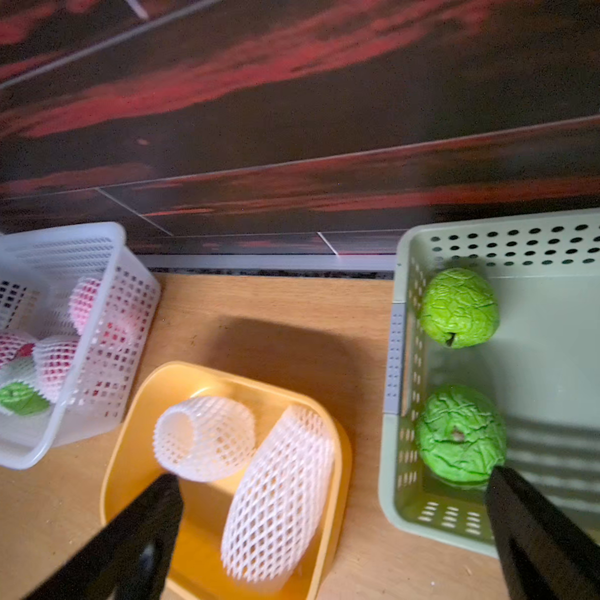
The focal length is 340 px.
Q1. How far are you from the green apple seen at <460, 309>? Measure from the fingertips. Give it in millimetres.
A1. 203mm

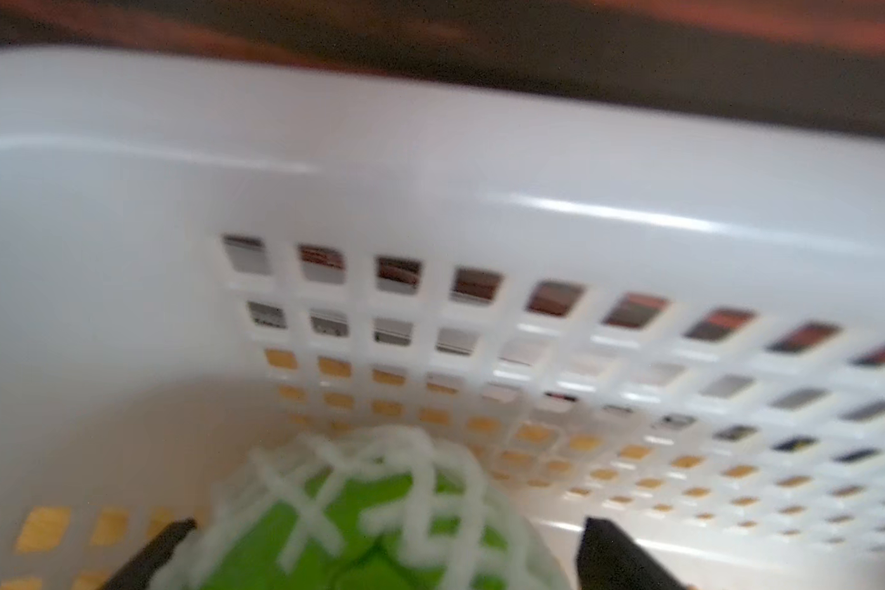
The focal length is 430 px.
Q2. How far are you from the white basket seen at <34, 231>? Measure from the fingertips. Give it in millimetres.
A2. 84mm

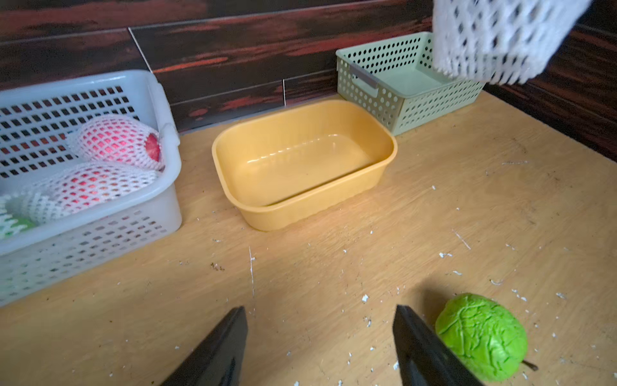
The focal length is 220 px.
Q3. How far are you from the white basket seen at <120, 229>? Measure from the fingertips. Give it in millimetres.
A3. 236mm

